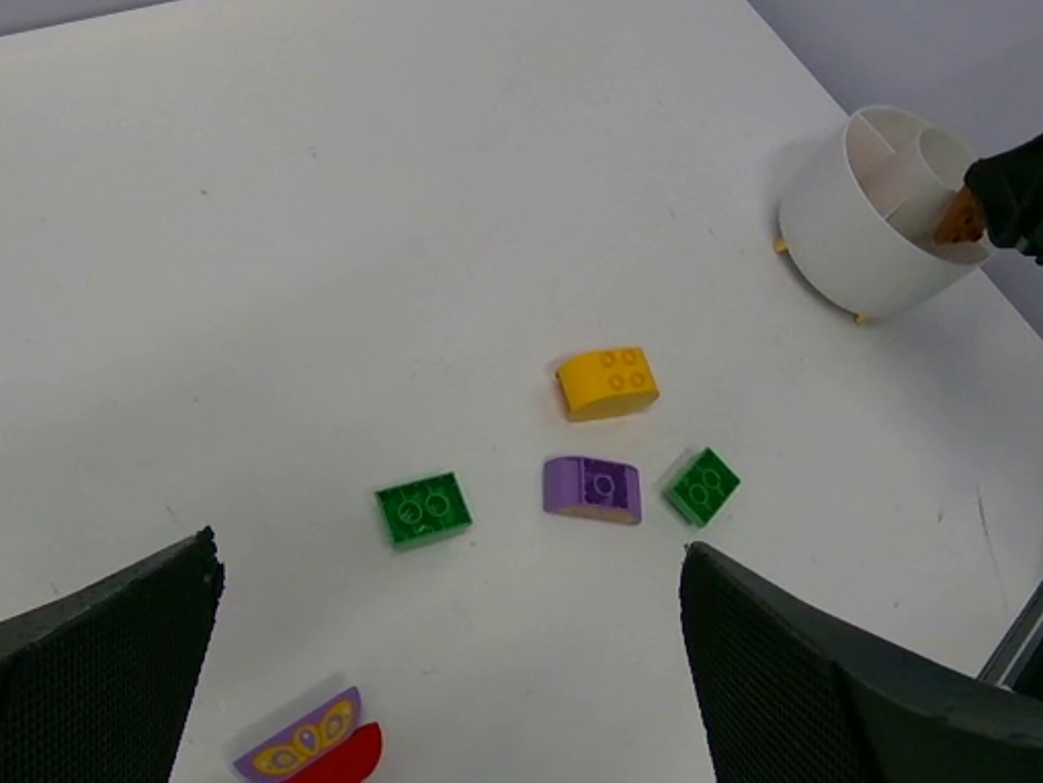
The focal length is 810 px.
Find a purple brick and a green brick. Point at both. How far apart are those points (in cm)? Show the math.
Purple brick: at (582, 488), depth ≈ 47.1 cm
Green brick: at (427, 513), depth ≈ 43.2 cm
Difference in the image plane ≈ 9.0 cm
Depth difference = 47.1 - 43.2 = 3.9 cm
Straight-line distance = √(difference in the image plane² + depth difference²) = √(9.0² + 3.9²) = 9.8 cm
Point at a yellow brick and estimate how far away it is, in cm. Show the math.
Pixel: (605, 382)
Edges: (564, 394), (650, 372)
Size in the image = √((650 - 564)² + (394 - 372)²) = 89 px
Physical size ≈ 5.7 cm
Distance = focal length × physical size / size in the image = 810 × 5.7 / 89 = 51.9 cm
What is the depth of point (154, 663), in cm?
12.0
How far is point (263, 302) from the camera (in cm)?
47.0
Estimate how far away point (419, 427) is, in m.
0.474
